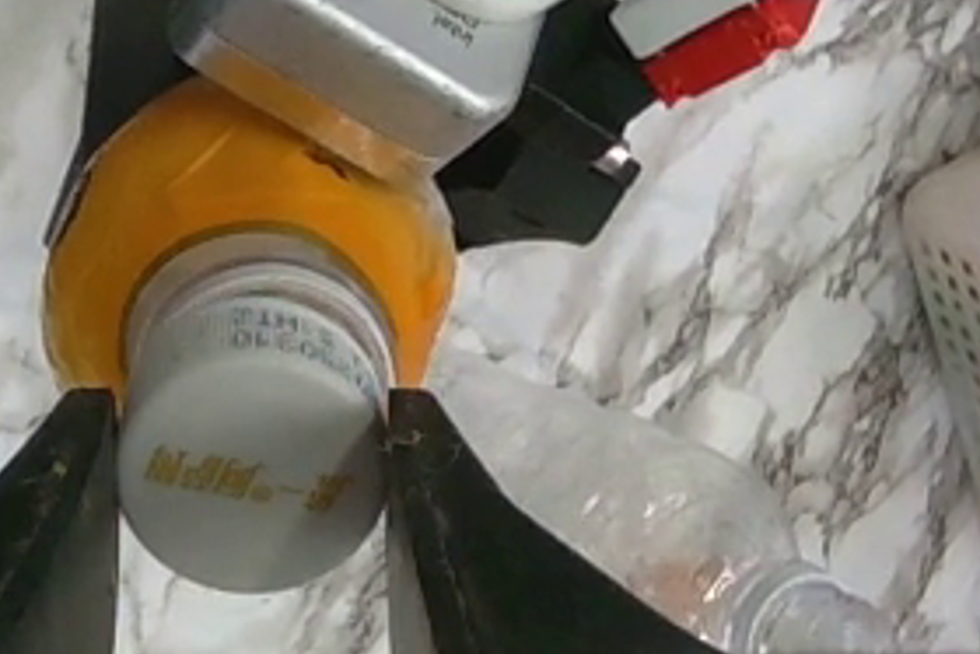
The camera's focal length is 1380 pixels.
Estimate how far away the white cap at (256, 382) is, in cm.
15.2
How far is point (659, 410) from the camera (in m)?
0.51
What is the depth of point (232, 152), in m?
0.18
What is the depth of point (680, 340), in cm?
50.6
